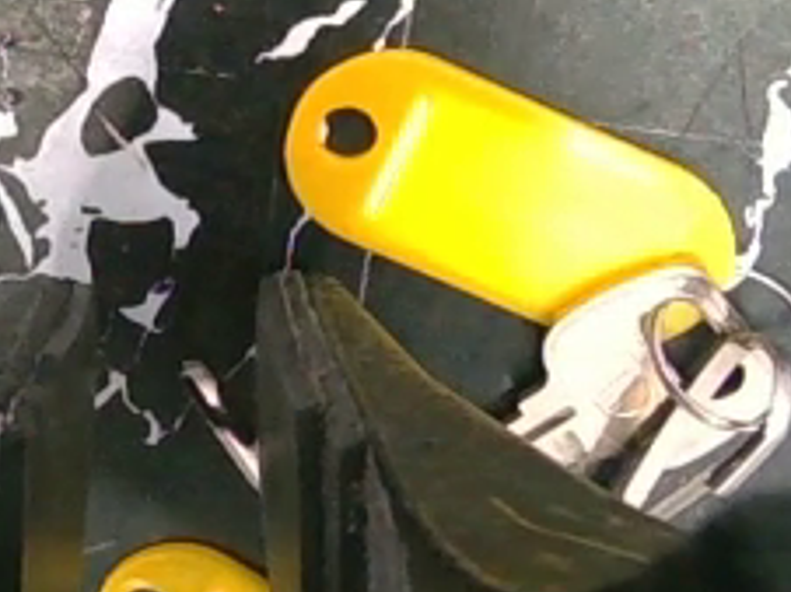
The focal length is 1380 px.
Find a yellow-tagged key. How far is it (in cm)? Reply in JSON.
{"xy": [425, 162], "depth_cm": 14.3}
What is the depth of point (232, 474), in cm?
16.0
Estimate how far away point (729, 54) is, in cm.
13.9
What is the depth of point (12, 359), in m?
0.116
